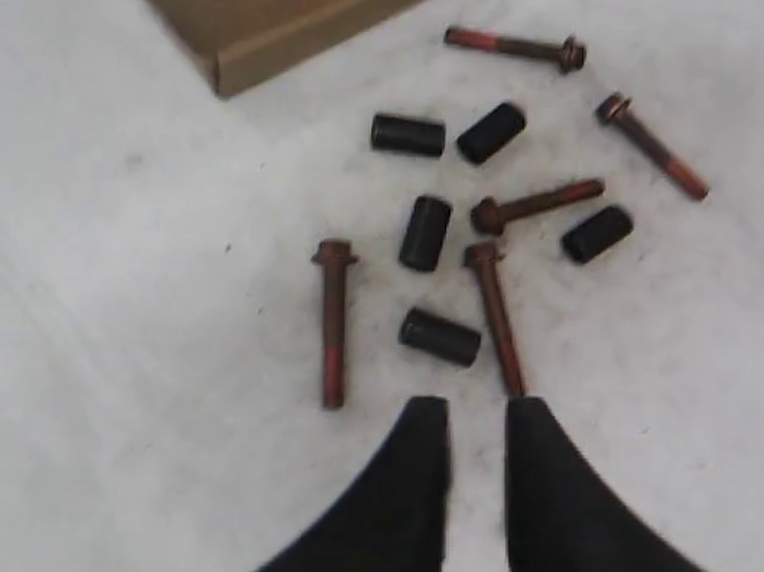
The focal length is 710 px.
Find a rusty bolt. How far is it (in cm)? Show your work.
Pixel: (335, 256)
Endpoints: (335, 240), (335, 409)
Apparent size = 409 - 240 = 169 px
Physical size: about 7.2 cm
Depth = focal length * physical size / apparent size = 710 * 7.2 / 169 = 30.2 cm
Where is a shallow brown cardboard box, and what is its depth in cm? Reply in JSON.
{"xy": [254, 2], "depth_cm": 35.0}
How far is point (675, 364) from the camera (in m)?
0.357
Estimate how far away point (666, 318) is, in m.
0.363
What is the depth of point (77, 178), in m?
0.307
